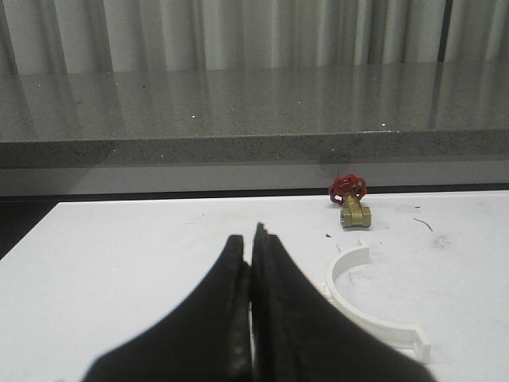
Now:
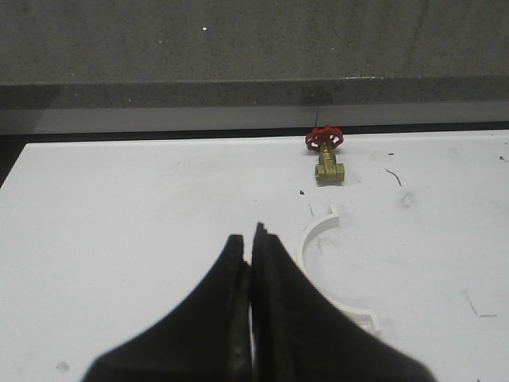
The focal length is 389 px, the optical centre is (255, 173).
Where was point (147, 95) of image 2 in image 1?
[178, 150]
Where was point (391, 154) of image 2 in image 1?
[418, 207]
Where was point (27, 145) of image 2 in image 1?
[59, 203]
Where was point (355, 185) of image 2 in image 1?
[383, 230]
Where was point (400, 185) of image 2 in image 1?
[431, 230]
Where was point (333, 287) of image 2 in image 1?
[370, 315]
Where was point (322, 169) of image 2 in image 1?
[347, 212]
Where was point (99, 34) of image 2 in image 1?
[140, 114]
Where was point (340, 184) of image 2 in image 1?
[368, 229]
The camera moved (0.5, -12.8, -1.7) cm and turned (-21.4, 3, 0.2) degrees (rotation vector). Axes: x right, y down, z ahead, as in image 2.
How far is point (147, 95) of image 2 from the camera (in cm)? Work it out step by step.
Match in image 1: (178, 150)
Lens distortion: small
Without the rotation = (178, 150) rotated by (21.4, -3, -0.2) degrees = (147, -8)
Disparity in y = -8 - 95 = -103 px
Pixels from centre = -8 - 173 = -181 px
Depth = (focal length * move down - pixels from centre * move ahead) / disparity = (389 * (-12.8) - (-181) * (-1.7)) / (-103) = (-4979.2 - 307.7) / (-103) = -5286.9 / (-103) = 51.3 cm
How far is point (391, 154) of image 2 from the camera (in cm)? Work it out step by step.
Match in image 1: (418, 207)
Lens distortion: small
Without the rotation = (418, 207) rotated by (21.4, -3, -0.2) degrees = (400, 59)
Disparity in y = 59 - 154 = -95 px
Pixels from centre = 59 - 173 = -114 px
Depth = (focal length * move down - pixels from centre * move ahead) / disparity = (389 * (-12.8) - (-114) * (-1.7)) / (-95) = (-4979.2 - 193.8) / (-95) = -5173 / (-95) = 54.5 cm
